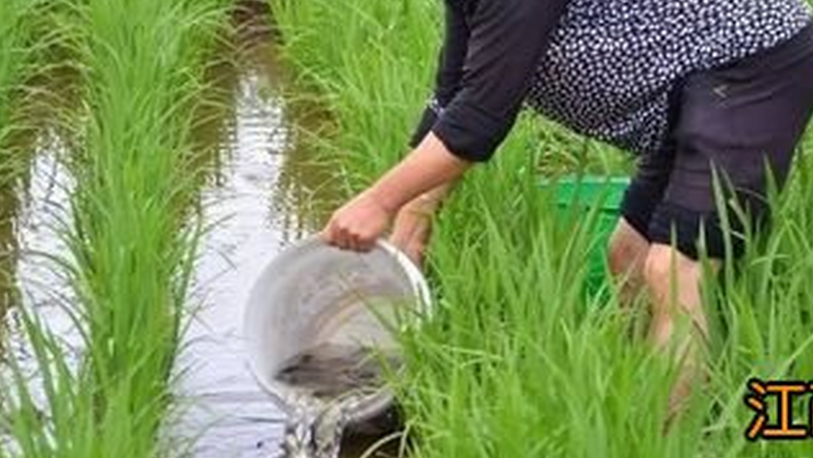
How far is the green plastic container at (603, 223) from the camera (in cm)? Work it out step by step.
Edge pixels: (611, 176), (590, 298)
Actual size ≈ 22.4 cm
Apparent size = √((611 − 590)² + (298 − 176)²) = 124 px
Focal length ≈ 1920 px
Distance from the camera = focal length × actual size / apparent size = 1920 × 22.4 / 124 = 346.8 cm
